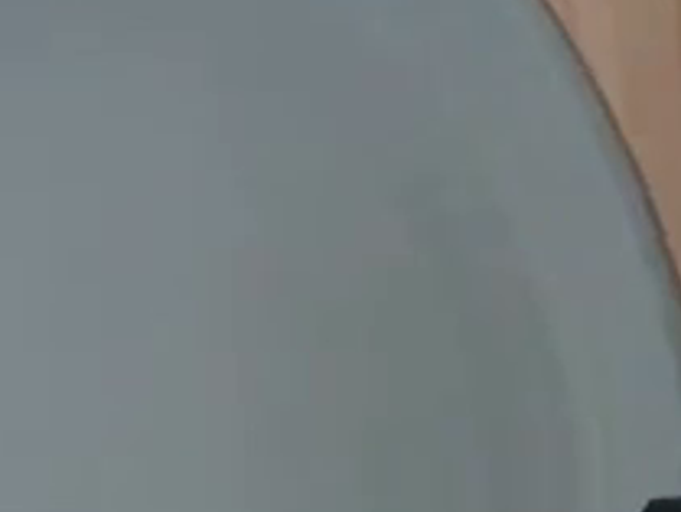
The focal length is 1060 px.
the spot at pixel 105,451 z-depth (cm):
16.5
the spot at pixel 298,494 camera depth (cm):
15.0
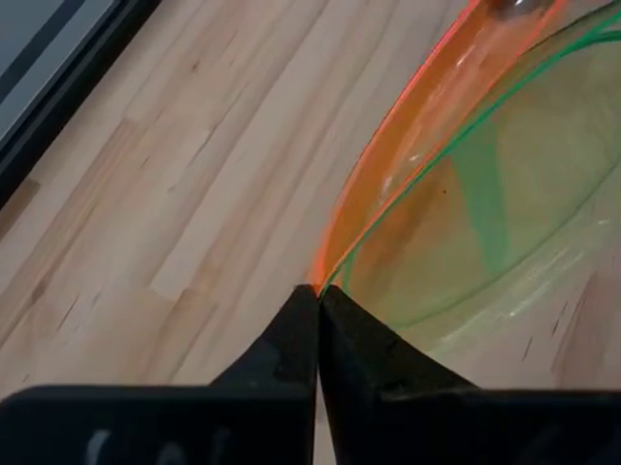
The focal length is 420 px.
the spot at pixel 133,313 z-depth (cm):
27.2
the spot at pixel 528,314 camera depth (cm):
27.3
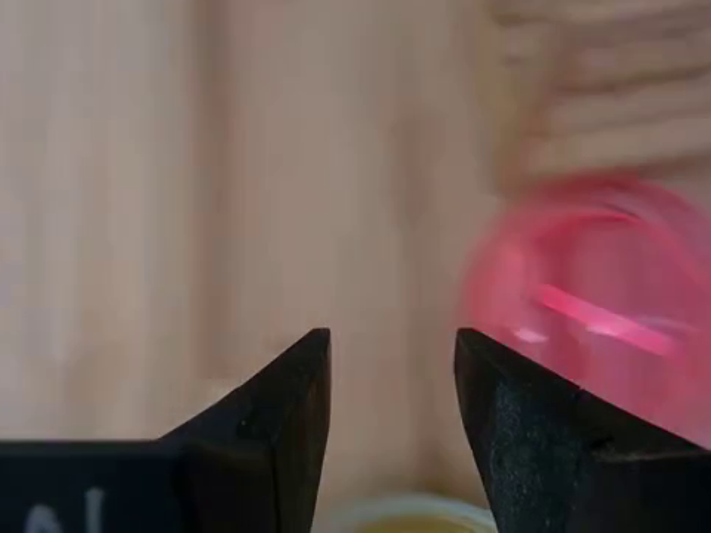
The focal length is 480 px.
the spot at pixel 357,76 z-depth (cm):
31.9
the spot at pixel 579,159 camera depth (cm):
26.7
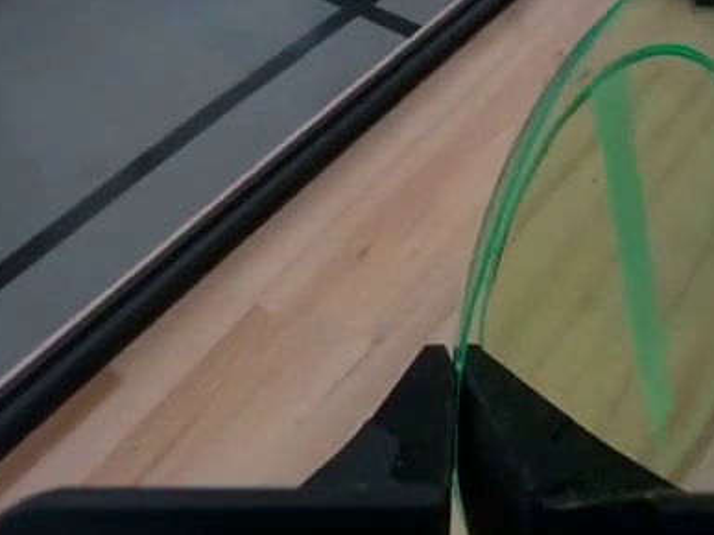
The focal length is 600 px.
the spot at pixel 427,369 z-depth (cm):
9.3
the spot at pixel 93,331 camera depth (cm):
33.1
